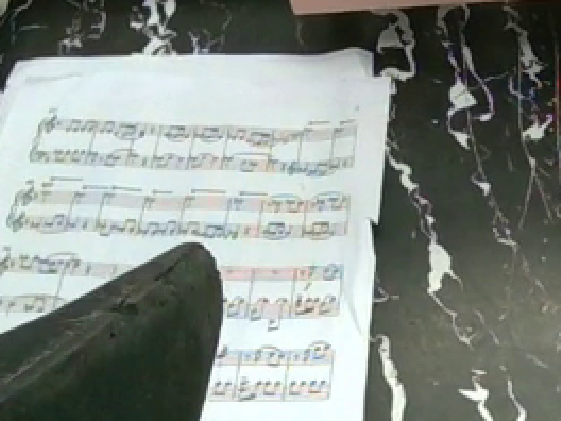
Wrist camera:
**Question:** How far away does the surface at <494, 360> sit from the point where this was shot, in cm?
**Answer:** 43.1 cm

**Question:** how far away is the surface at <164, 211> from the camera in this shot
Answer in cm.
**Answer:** 50.4 cm

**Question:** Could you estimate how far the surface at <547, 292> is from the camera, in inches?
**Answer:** 17.5 in

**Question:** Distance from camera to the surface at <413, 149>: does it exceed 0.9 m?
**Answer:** No

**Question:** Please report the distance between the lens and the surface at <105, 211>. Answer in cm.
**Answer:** 50.9 cm

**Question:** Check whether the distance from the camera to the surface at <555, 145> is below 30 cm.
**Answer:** No

